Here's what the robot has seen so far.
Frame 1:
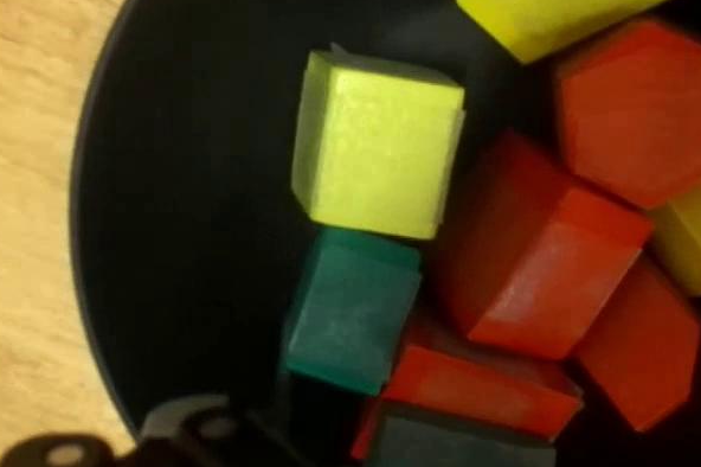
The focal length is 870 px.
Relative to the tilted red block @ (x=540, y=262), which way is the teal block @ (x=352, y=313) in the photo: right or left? left
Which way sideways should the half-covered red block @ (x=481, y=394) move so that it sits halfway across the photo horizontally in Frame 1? left
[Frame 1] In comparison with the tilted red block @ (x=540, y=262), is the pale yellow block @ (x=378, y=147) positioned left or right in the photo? left
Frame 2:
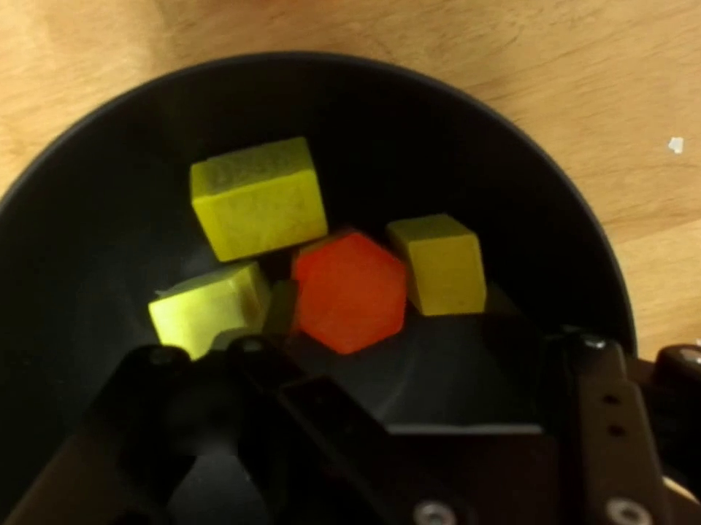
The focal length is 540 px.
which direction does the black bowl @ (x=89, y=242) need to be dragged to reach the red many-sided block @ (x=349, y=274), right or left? right
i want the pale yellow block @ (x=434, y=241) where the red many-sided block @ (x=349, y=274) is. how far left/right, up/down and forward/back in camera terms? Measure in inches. left by 1.0 inches, down by 0.4 inches, forward by 0.2 inches
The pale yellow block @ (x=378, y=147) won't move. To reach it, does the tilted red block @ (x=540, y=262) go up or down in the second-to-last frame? up
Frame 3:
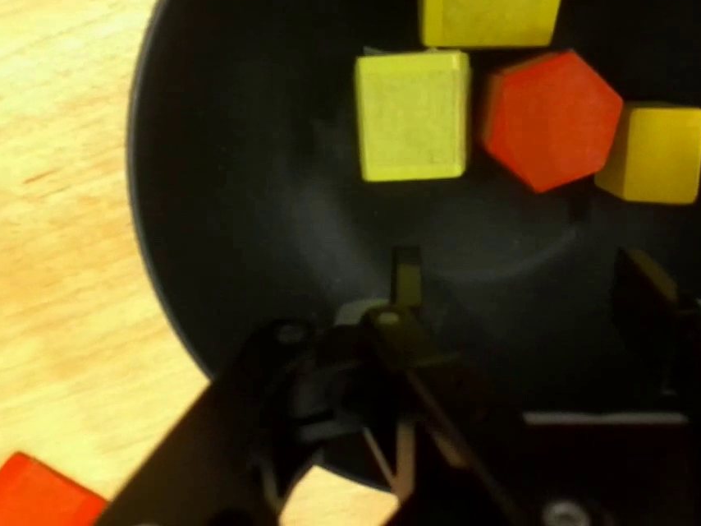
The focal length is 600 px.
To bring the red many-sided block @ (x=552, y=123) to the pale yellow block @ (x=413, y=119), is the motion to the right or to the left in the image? left
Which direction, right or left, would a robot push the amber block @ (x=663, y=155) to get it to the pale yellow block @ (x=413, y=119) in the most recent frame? left
